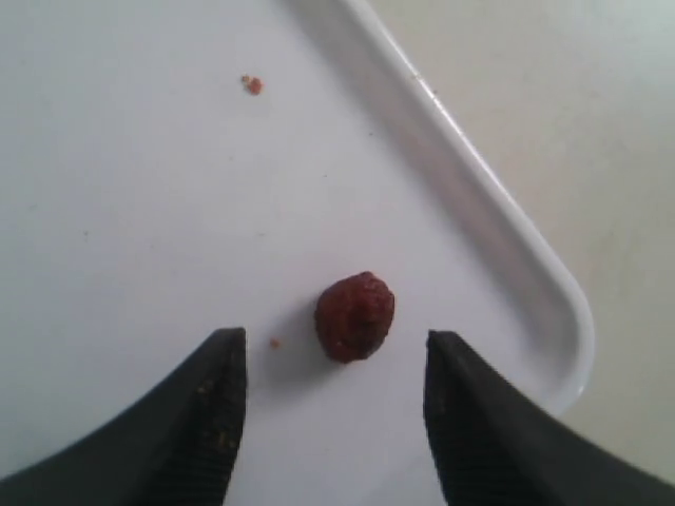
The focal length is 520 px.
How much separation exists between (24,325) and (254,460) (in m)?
0.078

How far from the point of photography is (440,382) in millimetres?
106

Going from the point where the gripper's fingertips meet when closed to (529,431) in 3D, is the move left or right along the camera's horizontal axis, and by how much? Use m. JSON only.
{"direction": "right", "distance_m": 0.027}

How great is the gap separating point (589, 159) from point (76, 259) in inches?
6.83

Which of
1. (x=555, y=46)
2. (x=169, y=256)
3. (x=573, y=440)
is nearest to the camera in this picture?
(x=573, y=440)

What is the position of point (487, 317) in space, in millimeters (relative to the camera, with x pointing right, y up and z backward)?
(52, -30, -177)

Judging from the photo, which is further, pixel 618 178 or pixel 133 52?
pixel 618 178

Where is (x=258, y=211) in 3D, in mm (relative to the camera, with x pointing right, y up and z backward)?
(-24, 6, -164)

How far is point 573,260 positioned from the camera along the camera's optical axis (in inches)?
7.21

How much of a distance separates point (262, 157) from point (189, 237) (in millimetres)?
34

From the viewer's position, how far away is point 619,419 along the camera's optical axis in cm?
18.3

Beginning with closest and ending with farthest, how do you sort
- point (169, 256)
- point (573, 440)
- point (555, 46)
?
1. point (573, 440)
2. point (169, 256)
3. point (555, 46)

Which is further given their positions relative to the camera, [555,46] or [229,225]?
[555,46]

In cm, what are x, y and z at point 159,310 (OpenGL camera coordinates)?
(-5.3, -2.5, -15.8)

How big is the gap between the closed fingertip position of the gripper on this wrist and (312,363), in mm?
47

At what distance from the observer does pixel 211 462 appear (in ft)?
0.300

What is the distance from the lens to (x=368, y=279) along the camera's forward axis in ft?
0.510

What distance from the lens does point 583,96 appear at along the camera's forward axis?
0.618 feet

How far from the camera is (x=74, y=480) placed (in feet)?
0.203

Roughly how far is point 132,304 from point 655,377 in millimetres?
179

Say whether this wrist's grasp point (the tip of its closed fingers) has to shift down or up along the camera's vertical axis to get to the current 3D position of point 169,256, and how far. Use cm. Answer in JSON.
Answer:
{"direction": "up", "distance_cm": 2.3}

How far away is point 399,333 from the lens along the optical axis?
0.171 metres

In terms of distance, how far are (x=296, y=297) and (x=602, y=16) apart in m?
0.151

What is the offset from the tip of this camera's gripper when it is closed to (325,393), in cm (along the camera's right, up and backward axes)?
(-0.5, -2.0, -4.6)

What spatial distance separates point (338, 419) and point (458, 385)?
81mm

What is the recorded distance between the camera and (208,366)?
0.095 metres

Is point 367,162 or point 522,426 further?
point 367,162
